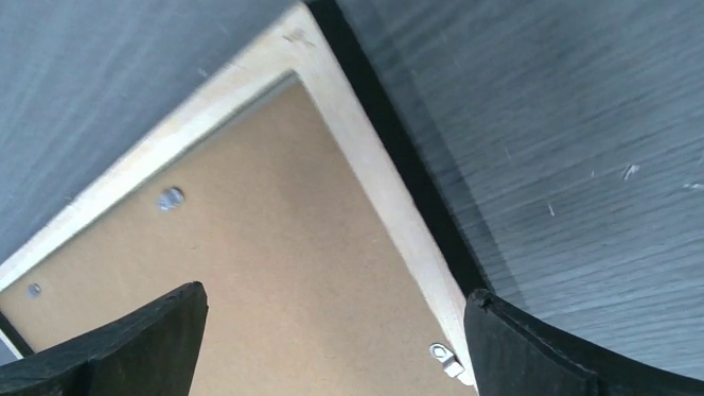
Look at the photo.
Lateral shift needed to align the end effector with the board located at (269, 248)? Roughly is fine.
3 centimetres to the left
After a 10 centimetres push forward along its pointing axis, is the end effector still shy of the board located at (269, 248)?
No
